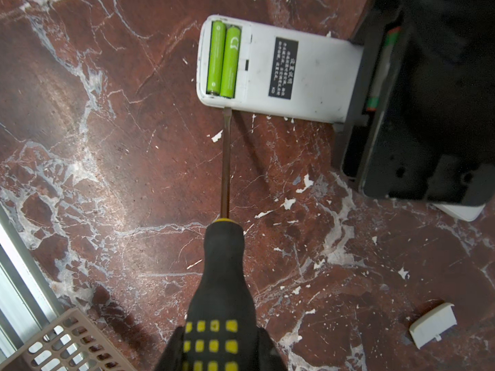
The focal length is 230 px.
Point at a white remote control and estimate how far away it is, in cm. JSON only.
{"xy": [298, 67], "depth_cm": 16.5}
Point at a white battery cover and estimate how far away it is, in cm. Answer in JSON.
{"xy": [433, 324], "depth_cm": 24.3}
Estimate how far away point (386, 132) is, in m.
0.10
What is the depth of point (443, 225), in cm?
22.5
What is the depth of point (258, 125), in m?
0.19
